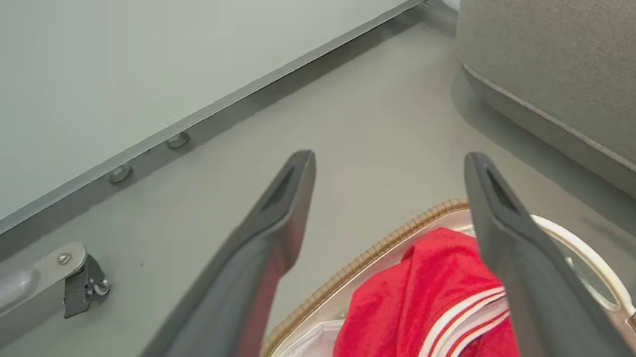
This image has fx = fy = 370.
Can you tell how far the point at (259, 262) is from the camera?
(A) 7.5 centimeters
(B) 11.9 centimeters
A
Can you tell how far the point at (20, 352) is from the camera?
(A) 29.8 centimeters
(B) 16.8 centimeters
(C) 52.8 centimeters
C
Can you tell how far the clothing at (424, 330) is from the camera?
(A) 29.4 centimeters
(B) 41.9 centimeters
A
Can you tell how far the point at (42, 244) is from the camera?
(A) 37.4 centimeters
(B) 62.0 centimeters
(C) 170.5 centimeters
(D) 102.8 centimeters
B
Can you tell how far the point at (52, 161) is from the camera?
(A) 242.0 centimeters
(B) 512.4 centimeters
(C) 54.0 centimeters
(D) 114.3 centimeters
C
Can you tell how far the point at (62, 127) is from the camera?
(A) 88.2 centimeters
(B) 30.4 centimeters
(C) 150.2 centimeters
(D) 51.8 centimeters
D
